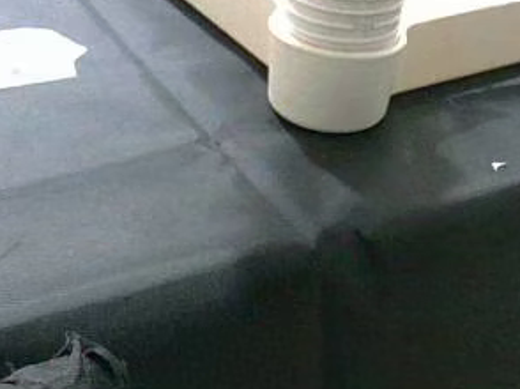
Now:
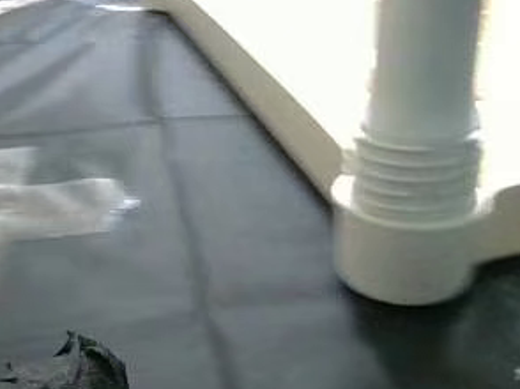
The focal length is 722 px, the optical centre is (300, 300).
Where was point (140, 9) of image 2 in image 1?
out of view
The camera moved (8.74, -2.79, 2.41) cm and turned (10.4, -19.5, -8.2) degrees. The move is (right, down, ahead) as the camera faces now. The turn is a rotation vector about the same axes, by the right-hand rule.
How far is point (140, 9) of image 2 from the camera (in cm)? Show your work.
Same point in image 1: out of view, so can't triangulate
Depth by eye ≈ 67.1 cm
